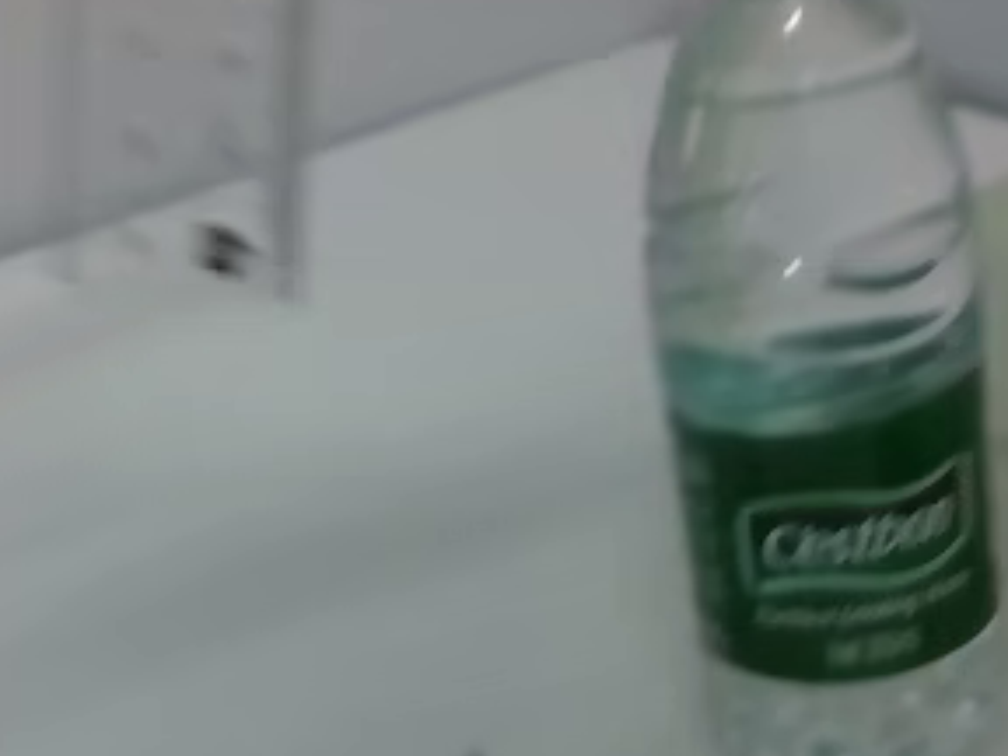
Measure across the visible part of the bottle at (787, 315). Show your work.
True span ≈ 5.5 cm
Opposite edges: (656, 327), (977, 300)
Apparent span = sqrt((977 - 656)^2 + (327 - 300)^2) = 322 px
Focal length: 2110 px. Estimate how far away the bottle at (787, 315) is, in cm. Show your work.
Distance = focal length * true span / apparent span = 2110 * 5.5 / 322 = 36.0 cm
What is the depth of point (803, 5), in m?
0.347
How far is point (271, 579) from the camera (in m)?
0.552
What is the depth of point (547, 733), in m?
0.459
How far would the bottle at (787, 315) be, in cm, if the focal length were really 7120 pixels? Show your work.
Distance = focal length * true span / apparent span = 7120 * 5.5 / 322 = 121.6 cm
